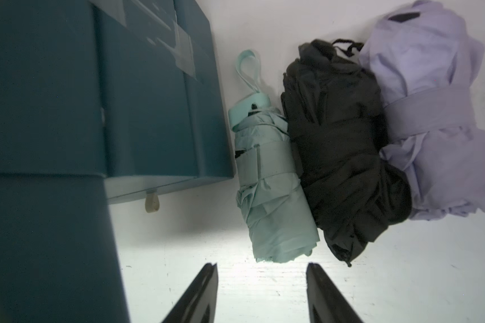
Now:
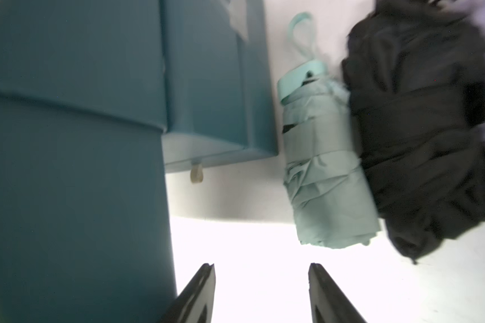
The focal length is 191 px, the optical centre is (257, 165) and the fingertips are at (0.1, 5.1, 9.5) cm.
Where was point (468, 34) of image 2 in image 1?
[363, 81]
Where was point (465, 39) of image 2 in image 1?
[362, 85]
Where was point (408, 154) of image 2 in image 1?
[332, 174]
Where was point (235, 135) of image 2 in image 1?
[184, 168]
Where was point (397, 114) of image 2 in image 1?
[323, 141]
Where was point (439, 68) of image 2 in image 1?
[347, 106]
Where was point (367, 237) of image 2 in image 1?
[308, 248]
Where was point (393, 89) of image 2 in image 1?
[318, 121]
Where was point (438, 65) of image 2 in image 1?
[347, 103]
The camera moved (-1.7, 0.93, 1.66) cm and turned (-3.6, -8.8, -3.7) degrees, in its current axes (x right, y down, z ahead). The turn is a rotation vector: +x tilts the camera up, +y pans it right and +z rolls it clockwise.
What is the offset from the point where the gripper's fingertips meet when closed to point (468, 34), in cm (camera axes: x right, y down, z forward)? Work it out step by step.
Match in image 1: (363, 81)
Lens distortion: small
Corrected for the turn = (363, 81) rotated by (3.6, 8.8, 3.7) degrees = (416, 65)
Parallax in x = 416 - 468 = -52 px
Pixels from centre = 416 - 257 = 159 px
Depth = (focal length * move right - pixels from centre * move ahead) / parallax = (191 * (-1.7) - 159 * 1.66) / (-52) = (-324.7 - 263.94) / (-52) = -588.64 / (-52) = 11.3 cm
Right of the camera: about 12.6 cm
Down from the camera: about -7.3 cm
From the fingertips = (right, down, depth) - fingertips = (12.6, -7.3, 11.3) - (0.1, 5.1, 9.5) = (12.5, -12.4, 1.8) cm
Between the fingers? no
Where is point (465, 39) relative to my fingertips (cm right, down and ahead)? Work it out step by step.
Match in image 1: (362, 85)
Lens distortion: small
Corrected for the turn = (362, 85) rotated by (3.6, 8.8, 3.7) degrees = (415, 70)
Parallax in x = 415 - 465 = -50 px
Pixels from centre = 415 - 257 = 158 px
Depth = (focal length * move right - pixels from centre * move ahead) / parallax = (191 * (-1.7) - 158 * 1.66) / (-50) = (-324.7 - 262.28) / (-50) = -586.98 / (-50) = 11.7 cm
Right of the camera: about 12.8 cm
Down from the camera: about -7.2 cm
From the fingertips = (right, down, depth) - fingertips = (12.8, -7.2, 11.7) - (0.1, 5.1, 9.5) = (12.7, -12.3, 2.2) cm
Between the fingers? no
